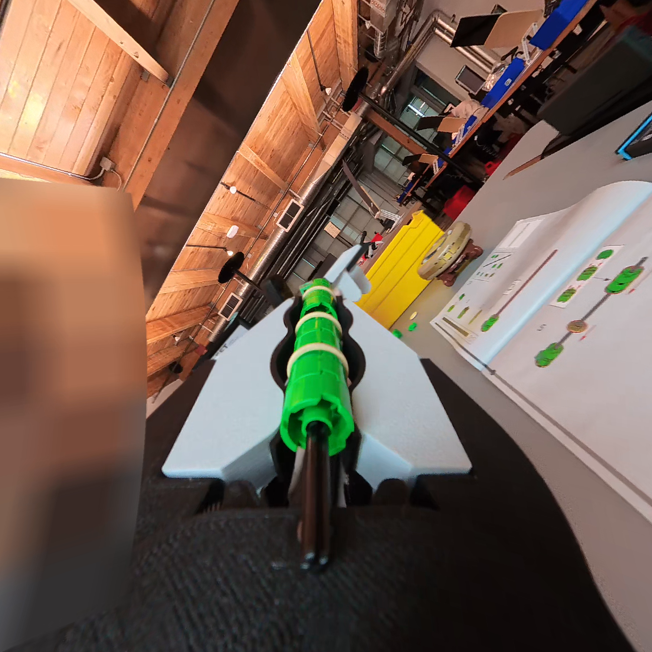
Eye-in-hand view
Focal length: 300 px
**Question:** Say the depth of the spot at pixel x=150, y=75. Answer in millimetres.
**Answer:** The camera is 2721 mm from the spot at pixel x=150, y=75.

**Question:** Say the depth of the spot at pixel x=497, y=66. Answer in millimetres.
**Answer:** The camera is 2504 mm from the spot at pixel x=497, y=66.

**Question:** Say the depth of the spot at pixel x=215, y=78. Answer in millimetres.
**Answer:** The camera is 2672 mm from the spot at pixel x=215, y=78.

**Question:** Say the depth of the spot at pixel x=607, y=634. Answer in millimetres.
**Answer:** The camera is 44 mm from the spot at pixel x=607, y=634.

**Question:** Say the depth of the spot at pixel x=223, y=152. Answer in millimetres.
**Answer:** The camera is 2838 mm from the spot at pixel x=223, y=152.

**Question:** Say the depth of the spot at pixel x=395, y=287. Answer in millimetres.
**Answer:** The camera is 611 mm from the spot at pixel x=395, y=287.

